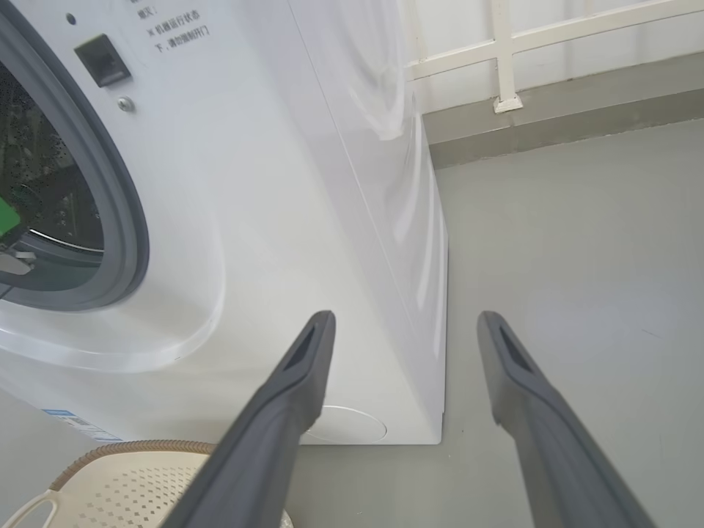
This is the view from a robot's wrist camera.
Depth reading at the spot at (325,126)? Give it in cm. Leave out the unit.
20.9

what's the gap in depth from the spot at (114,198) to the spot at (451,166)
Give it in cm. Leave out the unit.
65.1

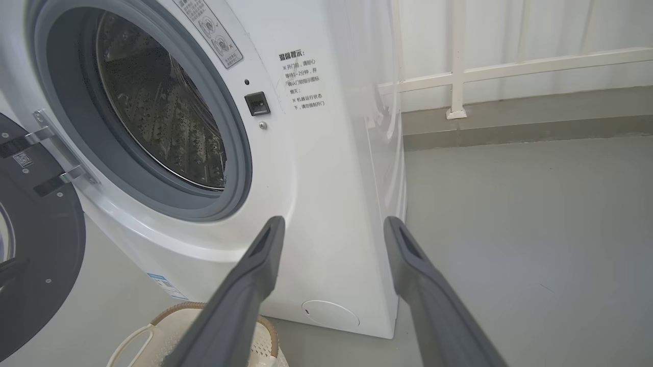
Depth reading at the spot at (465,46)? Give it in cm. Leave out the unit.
83.0

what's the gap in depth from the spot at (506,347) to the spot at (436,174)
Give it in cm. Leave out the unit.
42.7

